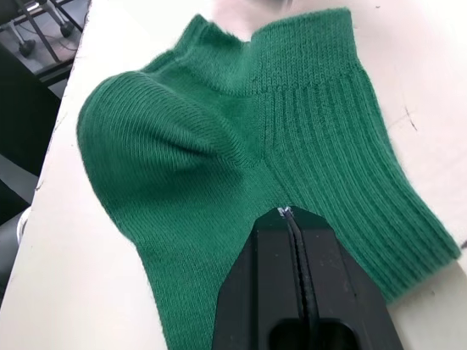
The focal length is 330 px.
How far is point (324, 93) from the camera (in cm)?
11.8
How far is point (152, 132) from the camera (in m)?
0.102
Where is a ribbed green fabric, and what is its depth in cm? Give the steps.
Position in the image: (230, 130)
Edges: (126, 235), (382, 118)
Apparent span = √((382 − 126)² + (235 − 118)²) = 281 px
Physical span ≈ 9.3 cm
Distance = focal length × physical span / apparent span = 330 × 9.3 / 281 = 10.9 cm
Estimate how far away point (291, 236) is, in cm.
7.6
